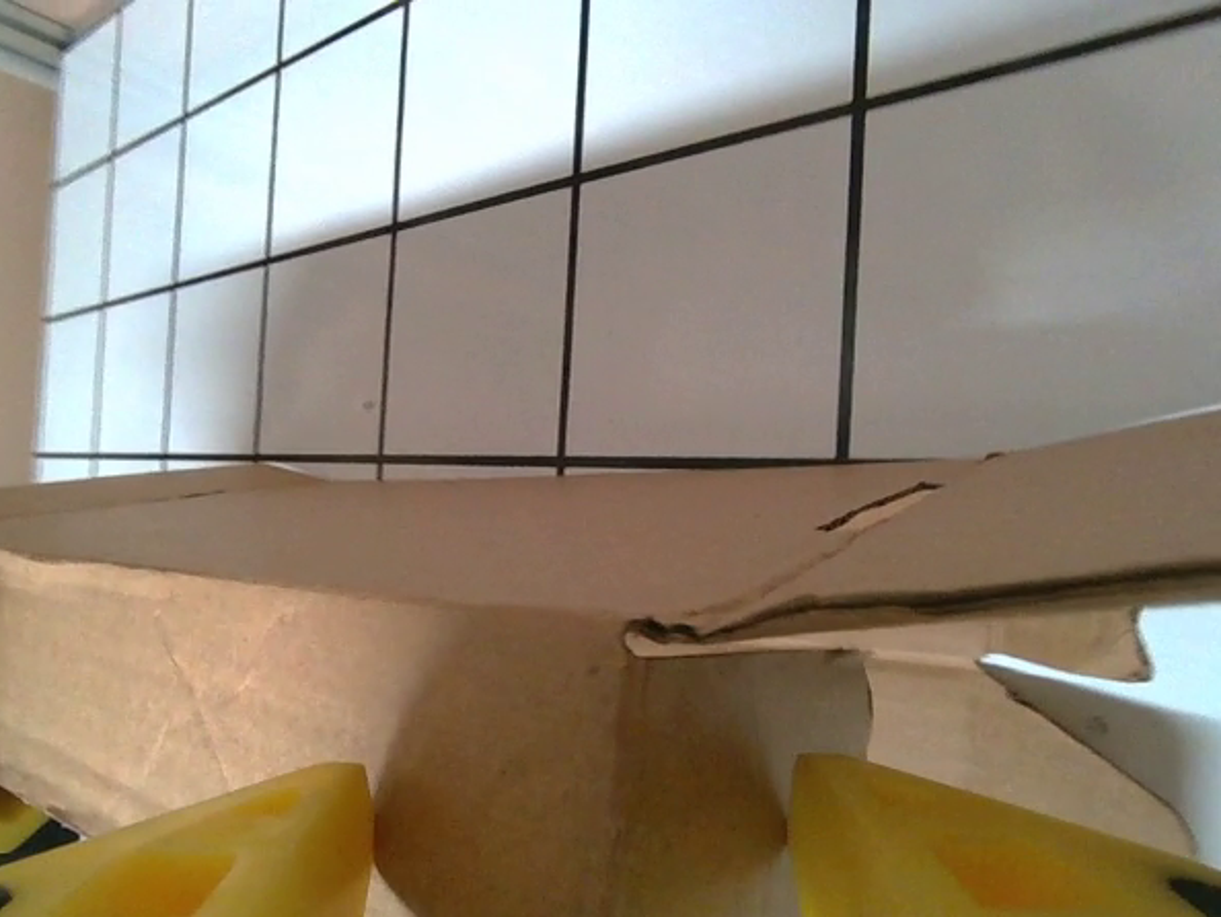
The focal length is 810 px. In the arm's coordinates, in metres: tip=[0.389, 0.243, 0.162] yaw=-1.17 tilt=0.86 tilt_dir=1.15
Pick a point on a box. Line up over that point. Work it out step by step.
Box: at (578, 677)
Where the gripper would land: (580, 801)
Gap right in the image ≈ 0.008 m
Gap up in the image ≈ 0.015 m
Image right, in the arm's axes = (cos(yaw), sin(yaw)) = (cos(-1.17), sin(-1.17)) = (0.390, -0.921)
Image up, in the arm's axes = (-sin(yaw), cos(yaw)) = (0.921, 0.390)
Move = gap right · image right + gap up · image up = 0.008 · (0.390, -0.921) + 0.015 · (0.921, 0.390) = (0.017, -0.002) m
Target = tip + move = (0.389, 0.243) + (0.017, -0.002) = (0.406, 0.241) m
Length of the move = √(0.017² + (-0.002)²) = 0.017 m
Lined up already (within 0.02 m)? 0.017 < 0.02, so yes
